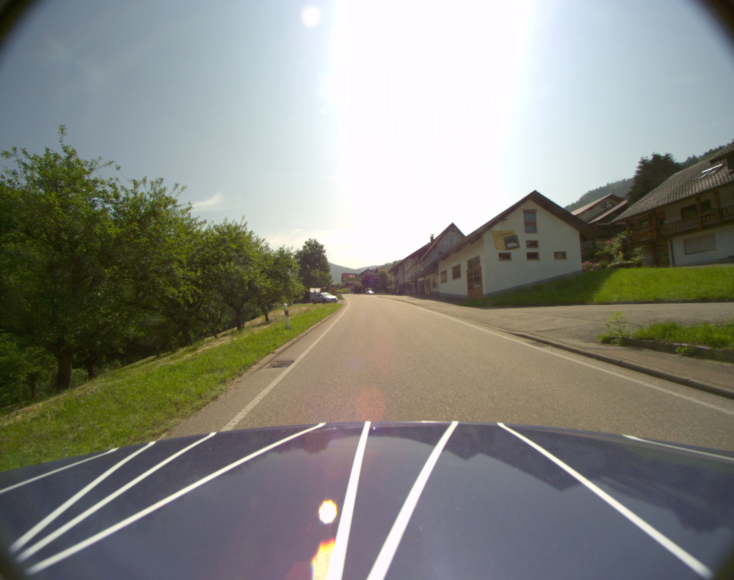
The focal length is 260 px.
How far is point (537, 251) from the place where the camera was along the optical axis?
867 inches

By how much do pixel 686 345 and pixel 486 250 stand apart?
57.7 feet

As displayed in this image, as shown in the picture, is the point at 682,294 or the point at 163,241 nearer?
the point at 163,241

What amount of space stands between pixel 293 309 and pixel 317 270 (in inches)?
1890

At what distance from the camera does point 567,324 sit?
9.16 metres

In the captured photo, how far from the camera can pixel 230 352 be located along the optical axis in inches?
257

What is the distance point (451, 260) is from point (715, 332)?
24726 millimetres

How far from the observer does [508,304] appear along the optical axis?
1738 centimetres

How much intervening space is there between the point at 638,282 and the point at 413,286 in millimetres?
42912

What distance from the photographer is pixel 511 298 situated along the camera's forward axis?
1800 cm

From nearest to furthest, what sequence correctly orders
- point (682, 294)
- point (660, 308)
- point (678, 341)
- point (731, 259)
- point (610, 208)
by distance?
point (678, 341) < point (660, 308) < point (682, 294) < point (731, 259) < point (610, 208)

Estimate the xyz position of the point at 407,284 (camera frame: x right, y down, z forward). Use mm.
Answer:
(8937, -1963, 58730)

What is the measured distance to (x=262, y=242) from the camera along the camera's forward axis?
1580cm

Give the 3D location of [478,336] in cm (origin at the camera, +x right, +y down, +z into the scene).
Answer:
(375, 150, 877)

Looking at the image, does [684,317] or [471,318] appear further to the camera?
[471,318]

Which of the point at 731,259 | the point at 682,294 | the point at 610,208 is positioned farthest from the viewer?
the point at 610,208

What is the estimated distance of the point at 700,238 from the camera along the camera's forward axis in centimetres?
2119

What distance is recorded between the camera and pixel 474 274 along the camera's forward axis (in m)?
23.8

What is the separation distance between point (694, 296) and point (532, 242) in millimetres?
13745

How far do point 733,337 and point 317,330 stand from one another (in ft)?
36.6

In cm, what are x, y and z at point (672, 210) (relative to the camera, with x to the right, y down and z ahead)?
(2710, -730, 2294)

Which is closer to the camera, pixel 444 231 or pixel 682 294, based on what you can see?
pixel 682 294

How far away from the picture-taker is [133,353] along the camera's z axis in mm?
32222
